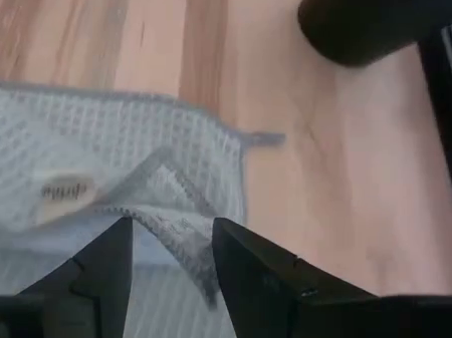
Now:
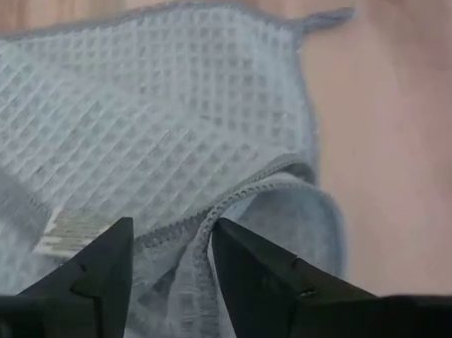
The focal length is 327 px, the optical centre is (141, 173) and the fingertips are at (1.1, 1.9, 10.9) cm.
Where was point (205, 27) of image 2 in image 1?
[178, 124]
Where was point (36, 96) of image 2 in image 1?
[24, 151]
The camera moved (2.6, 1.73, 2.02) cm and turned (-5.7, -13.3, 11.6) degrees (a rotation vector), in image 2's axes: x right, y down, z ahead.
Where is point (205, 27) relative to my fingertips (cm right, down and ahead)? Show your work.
Match in image 1: (178, 124)
Lens distortion: small
With the camera's turn undone = (178, 124) rotated by (5.7, 13.3, -11.6) degrees = (244, 72)
Parallax in y = 72 - 27 = 45 px
Pixels from centre = 72 - 173 = -101 px
Depth = (focal length * move down - pixels from centre * move ahead) / parallax = (327 * 1.73 - (-101) * 2.02) / 45 = (565.71 - (-204.02)) / 45 = 769.73 / 45 = 17.1 cm
Right of the camera = (x - centre x) * depth / focal length = (205 - 141) * 17.1 / 327 = 3.3 cm
Down from the camera = (y - centre y) * depth / focal length = (27 - 173) * 17.1 / 327 = -7.6 cm
From the fingertips = (right, down, depth) - fingertips = (3.3, -7.6, 17.1) - (1.1, 1.9, 10.9) = (2.2, -9.5, 6.2) cm
Would closing now pinch that exact spot? no
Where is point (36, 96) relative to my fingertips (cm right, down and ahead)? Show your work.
Match in image 1: (24, 151)
Lens distortion: small
With the camera's turn undone = (24, 151) rotated by (5.7, 13.3, -11.6) degrees = (98, 136)
Parallax in x = 98 - 36 = 62 px
Pixels from centre = 98 - 141 = -43 px
Depth = (focal length * move right - pixels from centre * move ahead) / parallax = (327 * 2.6 - (-43) * 2.02) / 62 = (850.2 - (-86.86)) / 62 = 937.06 / 62 = 15.1 cm
Right of the camera = (x - centre x) * depth / focal length = (36 - 141) * 15.1 / 327 = -4.8 cm
Down from the camera = (y - centre y) * depth / focal length = (96 - 173) * 15.1 / 327 = -3.6 cm
From the fingertips = (right, down, depth) - fingertips = (-4.8, -3.6, 15.1) - (1.1, 1.9, 10.9) = (-5.9, -5.5, 4.2) cm
Would closing now pinch that exact spot? no
